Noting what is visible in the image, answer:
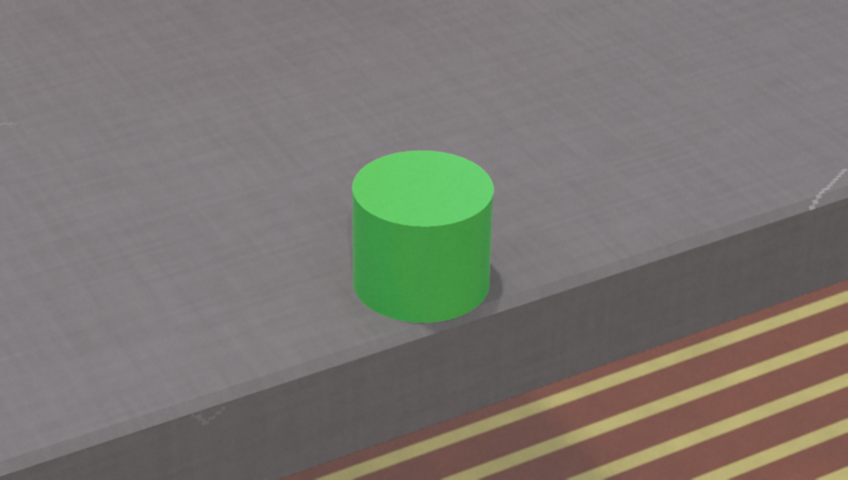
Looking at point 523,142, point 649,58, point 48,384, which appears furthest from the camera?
point 649,58

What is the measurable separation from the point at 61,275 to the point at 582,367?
0.123 metres

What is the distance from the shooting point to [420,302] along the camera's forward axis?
424 millimetres

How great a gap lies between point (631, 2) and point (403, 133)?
0.325ft

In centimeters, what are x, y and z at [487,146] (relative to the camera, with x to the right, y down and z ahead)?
(1.6, -2.4, 48.9)

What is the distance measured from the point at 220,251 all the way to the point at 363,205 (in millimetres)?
46

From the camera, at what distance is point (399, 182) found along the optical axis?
42.7cm

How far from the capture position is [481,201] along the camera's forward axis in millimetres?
421

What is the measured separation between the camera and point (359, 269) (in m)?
0.429

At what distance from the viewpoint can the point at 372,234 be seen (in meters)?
0.419

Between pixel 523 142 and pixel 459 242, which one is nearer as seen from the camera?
pixel 459 242

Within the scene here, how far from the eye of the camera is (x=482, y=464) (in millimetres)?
1633

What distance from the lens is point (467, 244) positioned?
41.9cm

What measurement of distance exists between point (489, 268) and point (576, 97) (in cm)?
9.2

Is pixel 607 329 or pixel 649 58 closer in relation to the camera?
pixel 607 329

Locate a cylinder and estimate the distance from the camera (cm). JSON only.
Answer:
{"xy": [422, 236], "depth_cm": 41.4}

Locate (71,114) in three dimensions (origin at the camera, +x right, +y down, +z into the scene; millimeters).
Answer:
(-91, -32, 499)

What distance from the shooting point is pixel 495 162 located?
483mm
